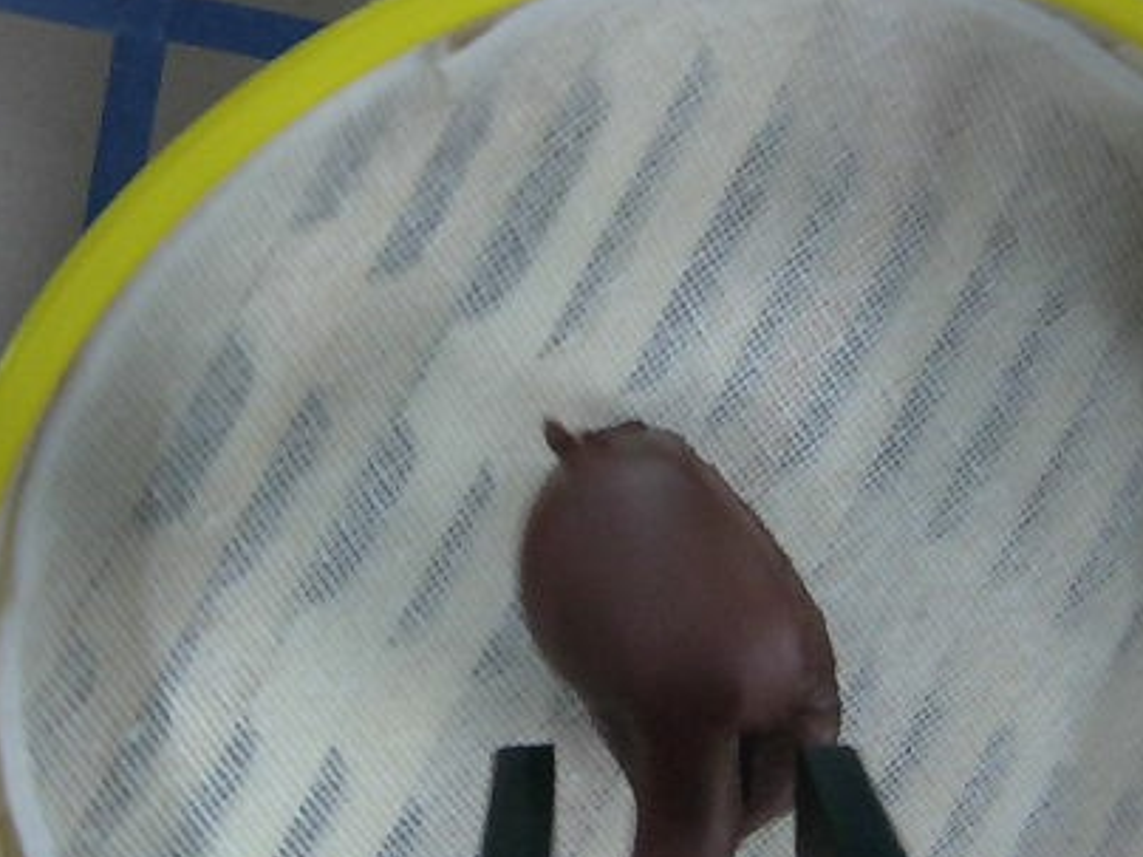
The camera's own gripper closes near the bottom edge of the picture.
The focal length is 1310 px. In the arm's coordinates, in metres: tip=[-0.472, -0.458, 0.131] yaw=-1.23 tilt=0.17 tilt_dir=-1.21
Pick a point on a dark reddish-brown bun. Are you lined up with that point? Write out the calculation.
Dark reddish-brown bun: pixel (669, 626)
Where the gripper would land: (651, 786)
Error right in the image ≈ 0.002 m
Error up in the image ≈ 0.021 m
Image right, in the arm's axes = (cos(yaw), sin(yaw)) = (cos(-1.23), sin(-1.23)) = (0.334, -0.942)
Image up, in the arm's axes = (-sin(yaw), cos(yaw)) = (0.942, 0.334)
Move = error right * image right + error up * image up = 0.002 * (0.334, -0.942) + 0.021 * (0.942, 0.334) = (0.020, 0.005) m
Goal = tip + move = (-0.472, -0.458) + (0.020, 0.005) = (-0.452, -0.453) m
Distance to move = sqrt(0.020^2 + 0.005^2) = 0.021 m
Lined up (within 0.02 m)? 0.021 >= 0.02, so no
